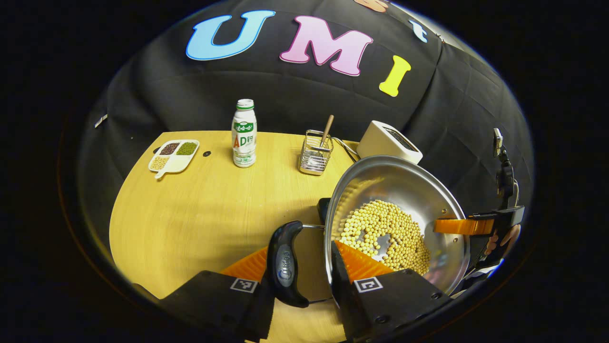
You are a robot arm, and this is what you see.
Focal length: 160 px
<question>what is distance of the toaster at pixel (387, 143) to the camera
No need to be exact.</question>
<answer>0.41 metres</answer>
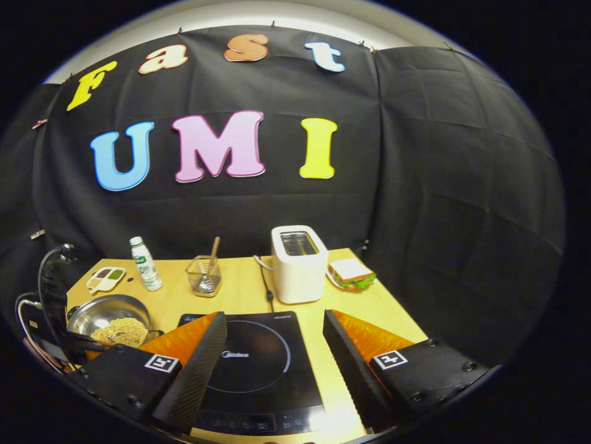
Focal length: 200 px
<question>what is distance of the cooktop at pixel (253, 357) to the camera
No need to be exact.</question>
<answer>0.28 metres</answer>
